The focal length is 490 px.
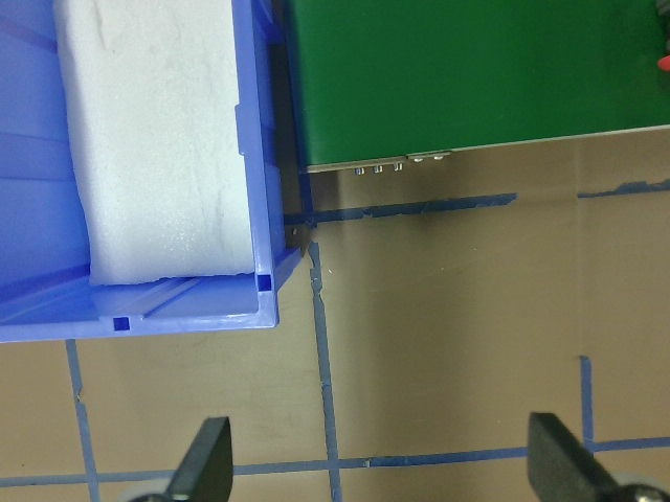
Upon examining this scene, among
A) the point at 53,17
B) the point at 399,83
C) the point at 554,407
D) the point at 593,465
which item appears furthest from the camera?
the point at 554,407

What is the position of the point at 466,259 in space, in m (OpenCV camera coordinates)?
(0.116, 0.006, 0.438)

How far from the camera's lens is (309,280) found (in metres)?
0.446

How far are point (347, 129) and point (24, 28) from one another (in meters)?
0.257

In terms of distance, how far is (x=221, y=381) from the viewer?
46.2 cm

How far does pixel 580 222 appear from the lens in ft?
1.412

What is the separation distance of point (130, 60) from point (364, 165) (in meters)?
0.213

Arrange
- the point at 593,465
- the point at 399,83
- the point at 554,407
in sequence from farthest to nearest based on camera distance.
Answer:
the point at 554,407, the point at 399,83, the point at 593,465

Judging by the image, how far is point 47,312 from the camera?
1.121 ft

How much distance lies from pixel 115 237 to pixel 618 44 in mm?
415

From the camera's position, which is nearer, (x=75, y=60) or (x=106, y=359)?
(x=75, y=60)

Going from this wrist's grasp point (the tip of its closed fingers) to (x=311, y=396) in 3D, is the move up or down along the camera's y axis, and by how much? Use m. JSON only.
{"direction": "down", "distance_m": 0.079}

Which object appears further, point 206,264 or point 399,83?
point 206,264

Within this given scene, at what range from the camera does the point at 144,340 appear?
1.507 ft

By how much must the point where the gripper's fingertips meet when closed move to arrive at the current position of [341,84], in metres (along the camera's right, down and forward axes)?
(-0.010, -0.179, 0.190)

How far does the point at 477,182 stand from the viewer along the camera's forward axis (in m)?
0.429

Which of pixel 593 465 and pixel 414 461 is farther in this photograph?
pixel 414 461

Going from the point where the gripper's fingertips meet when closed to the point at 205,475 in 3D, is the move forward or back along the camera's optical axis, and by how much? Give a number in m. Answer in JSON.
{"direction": "back", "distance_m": 0.041}

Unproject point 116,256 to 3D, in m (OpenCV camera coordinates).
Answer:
(-0.188, 0.003, 0.413)

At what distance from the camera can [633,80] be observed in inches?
13.51

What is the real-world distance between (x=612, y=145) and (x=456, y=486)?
34.5 centimetres

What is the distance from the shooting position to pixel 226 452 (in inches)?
5.53

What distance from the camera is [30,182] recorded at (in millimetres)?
362

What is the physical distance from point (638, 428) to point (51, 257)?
21.08 inches

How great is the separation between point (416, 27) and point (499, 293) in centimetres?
23.8

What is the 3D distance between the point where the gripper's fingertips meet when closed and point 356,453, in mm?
335

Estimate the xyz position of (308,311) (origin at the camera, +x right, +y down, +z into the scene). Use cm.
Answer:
(-2.7, 5.4, 45.0)
